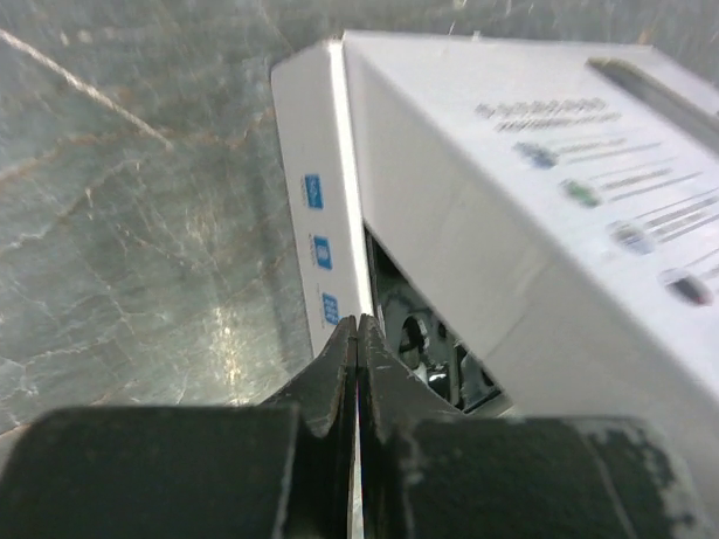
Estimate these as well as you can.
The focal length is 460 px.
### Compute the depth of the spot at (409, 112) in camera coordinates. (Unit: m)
around 0.156 m

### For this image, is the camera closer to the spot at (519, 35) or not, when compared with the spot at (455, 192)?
no

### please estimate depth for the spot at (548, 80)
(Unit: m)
around 0.207 m

